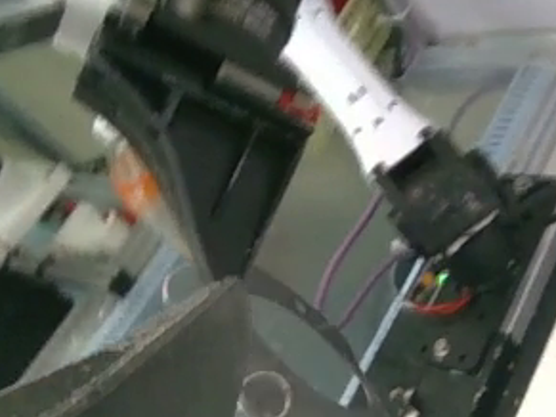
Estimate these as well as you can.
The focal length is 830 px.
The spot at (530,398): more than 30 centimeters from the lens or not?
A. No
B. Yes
B

